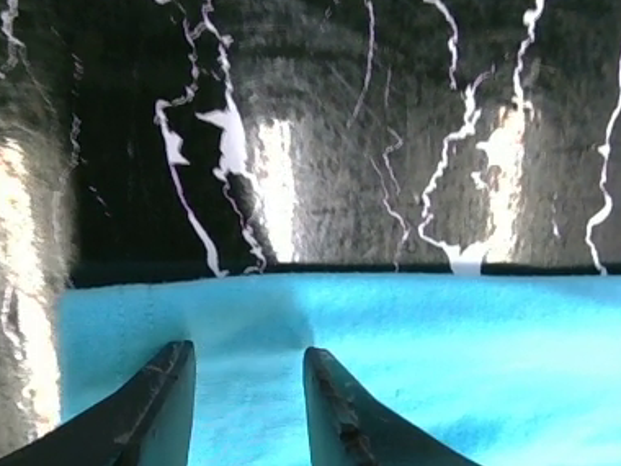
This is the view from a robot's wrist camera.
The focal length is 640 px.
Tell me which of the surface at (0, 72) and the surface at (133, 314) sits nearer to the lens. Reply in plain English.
Should be the surface at (0, 72).
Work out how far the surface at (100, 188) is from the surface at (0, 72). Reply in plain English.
The distance is about 1.2 inches.
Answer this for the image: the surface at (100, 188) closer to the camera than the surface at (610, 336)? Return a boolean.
true
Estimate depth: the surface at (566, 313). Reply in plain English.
6.8 inches or so.
